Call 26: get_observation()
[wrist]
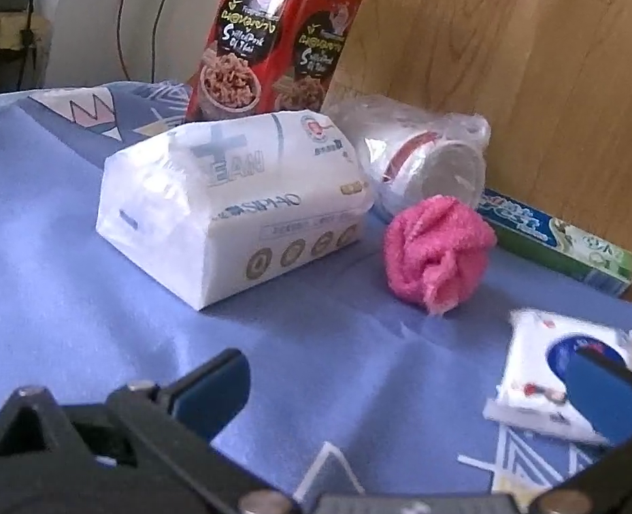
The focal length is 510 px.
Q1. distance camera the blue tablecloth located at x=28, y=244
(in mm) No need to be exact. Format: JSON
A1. {"result_mm": 228}

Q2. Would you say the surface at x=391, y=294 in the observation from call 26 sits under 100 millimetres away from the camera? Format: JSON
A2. {"result": false}

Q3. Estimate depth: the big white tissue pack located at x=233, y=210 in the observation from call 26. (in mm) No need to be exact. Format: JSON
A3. {"result_mm": 225}

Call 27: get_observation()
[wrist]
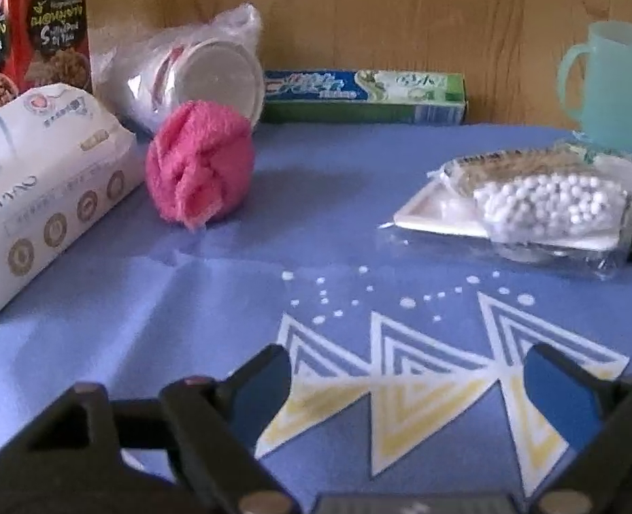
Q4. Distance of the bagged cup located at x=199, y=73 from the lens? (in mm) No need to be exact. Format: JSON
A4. {"result_mm": 335}

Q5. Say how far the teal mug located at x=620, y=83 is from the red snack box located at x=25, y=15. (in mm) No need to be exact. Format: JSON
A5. {"result_mm": 467}

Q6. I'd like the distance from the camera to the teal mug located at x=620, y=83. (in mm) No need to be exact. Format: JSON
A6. {"result_mm": 337}

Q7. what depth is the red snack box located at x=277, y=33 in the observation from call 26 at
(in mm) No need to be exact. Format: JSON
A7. {"result_mm": 351}

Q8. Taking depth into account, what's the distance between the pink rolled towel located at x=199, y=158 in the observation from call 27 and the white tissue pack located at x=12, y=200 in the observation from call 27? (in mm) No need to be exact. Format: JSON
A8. {"result_mm": 99}

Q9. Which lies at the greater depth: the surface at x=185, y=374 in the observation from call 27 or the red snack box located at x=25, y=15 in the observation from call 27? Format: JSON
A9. {"result": "red snack box located at x=25, y=15 in the observation from call 27"}

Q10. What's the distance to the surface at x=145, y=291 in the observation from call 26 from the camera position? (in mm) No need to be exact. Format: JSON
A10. {"result_mm": 228}

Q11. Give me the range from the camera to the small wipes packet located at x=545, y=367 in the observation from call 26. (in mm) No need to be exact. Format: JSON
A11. {"result_mm": 231}

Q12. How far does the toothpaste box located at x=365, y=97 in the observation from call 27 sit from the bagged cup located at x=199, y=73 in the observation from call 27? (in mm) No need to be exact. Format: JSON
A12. {"result_mm": 142}

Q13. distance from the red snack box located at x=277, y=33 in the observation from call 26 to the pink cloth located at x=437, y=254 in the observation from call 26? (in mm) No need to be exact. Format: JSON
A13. {"result_mm": 207}

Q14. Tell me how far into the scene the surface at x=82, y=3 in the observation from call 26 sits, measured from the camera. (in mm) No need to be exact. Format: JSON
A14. {"result_mm": 518}

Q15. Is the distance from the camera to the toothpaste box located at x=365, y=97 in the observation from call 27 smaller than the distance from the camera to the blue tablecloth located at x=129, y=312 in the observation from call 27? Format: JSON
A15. {"result": false}

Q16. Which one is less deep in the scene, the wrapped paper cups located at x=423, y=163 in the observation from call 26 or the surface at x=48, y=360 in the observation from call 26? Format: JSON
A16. {"result": "surface at x=48, y=360 in the observation from call 26"}

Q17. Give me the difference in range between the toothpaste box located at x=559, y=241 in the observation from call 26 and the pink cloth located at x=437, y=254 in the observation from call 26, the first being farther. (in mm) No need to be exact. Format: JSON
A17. {"result_mm": 148}

